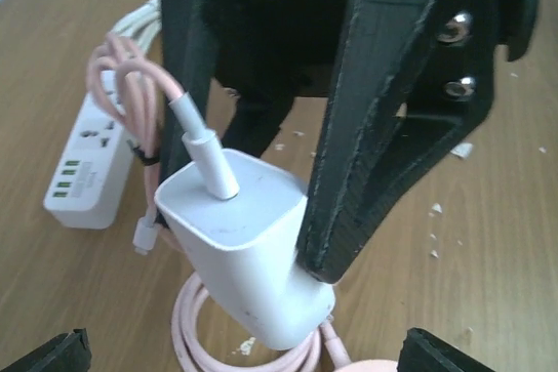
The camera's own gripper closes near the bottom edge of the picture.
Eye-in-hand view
end-effector offset to the white adapter at (238, 241) - 0 centimeters left / 3 centimeters up / 0 centimeters forward
